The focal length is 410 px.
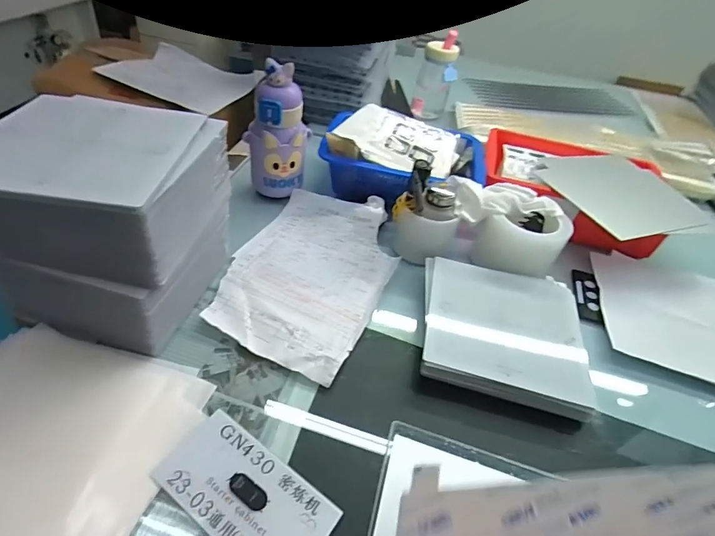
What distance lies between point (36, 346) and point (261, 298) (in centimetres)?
24.7

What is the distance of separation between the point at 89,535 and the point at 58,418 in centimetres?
11.5

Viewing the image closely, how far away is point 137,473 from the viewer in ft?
1.127

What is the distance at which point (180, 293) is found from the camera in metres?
0.439

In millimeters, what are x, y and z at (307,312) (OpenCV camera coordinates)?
(-62, 55, 505)

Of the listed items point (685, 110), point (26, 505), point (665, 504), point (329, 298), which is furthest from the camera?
point (685, 110)

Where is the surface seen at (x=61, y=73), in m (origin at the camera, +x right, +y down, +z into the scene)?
(-0.634, -0.417, 0.837)

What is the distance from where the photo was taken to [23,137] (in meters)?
0.355

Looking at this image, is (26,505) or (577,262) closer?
(26,505)

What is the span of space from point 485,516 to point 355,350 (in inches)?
12.81

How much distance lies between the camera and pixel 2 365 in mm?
396

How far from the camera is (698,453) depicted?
463mm

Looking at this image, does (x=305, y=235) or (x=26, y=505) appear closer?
(x=26, y=505)

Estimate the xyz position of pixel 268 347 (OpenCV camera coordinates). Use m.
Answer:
(-0.101, 0.090, 0.458)

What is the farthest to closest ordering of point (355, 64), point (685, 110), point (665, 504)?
point (685, 110) > point (355, 64) > point (665, 504)

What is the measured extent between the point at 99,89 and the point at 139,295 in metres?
0.677

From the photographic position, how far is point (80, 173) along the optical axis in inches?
13.23

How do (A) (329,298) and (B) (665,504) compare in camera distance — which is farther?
(A) (329,298)

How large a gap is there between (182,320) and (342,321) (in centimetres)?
19.0

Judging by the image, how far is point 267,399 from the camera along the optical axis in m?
0.422

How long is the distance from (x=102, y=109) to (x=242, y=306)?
265 mm

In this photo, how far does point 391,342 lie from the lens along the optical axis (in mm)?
501

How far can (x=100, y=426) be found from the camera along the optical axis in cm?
36.6
